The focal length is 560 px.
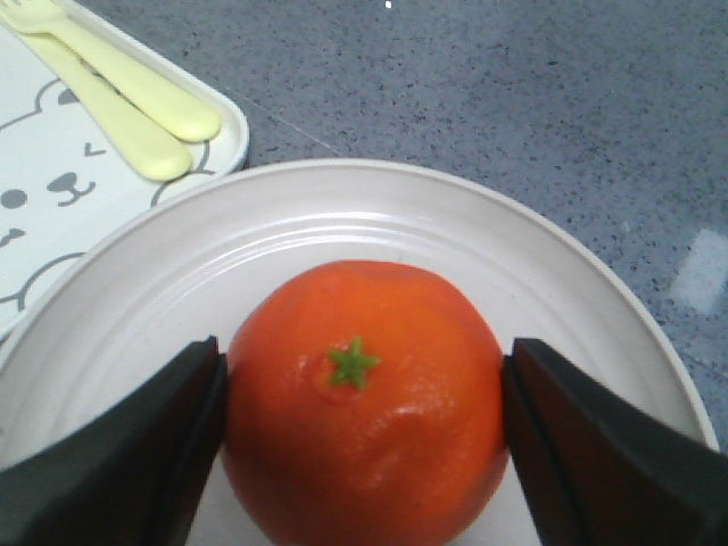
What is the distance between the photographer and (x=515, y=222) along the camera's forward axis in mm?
192

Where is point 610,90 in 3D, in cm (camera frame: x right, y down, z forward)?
(12.1, -7.8, 27.8)

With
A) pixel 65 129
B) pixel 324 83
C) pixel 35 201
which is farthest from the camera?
pixel 324 83

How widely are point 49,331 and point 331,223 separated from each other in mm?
95

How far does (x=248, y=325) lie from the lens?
0.122 m

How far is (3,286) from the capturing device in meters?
0.193

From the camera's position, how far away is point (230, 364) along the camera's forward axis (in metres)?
0.117

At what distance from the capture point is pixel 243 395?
10.9cm

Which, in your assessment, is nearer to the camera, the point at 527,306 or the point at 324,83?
the point at 527,306

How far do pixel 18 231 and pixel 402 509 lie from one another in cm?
18.0

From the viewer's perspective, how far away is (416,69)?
282mm

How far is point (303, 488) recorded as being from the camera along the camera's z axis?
10.0 centimetres

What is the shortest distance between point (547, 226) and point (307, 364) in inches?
4.46

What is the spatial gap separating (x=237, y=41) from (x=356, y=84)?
6.9 cm

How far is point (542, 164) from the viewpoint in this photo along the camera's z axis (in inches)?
9.67

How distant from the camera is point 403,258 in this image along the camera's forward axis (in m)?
0.201

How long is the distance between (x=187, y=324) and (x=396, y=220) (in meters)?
0.081

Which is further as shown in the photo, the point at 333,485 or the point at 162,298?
the point at 162,298

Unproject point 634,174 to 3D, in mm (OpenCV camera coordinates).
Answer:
(117, -32, 244)

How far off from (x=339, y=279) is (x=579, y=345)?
0.326 feet

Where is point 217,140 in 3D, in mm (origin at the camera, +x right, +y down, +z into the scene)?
(-61, -45, 234)

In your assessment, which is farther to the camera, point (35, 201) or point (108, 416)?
point (35, 201)

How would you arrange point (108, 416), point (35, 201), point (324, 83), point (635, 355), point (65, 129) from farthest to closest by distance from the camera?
point (324, 83) > point (65, 129) > point (35, 201) > point (635, 355) > point (108, 416)
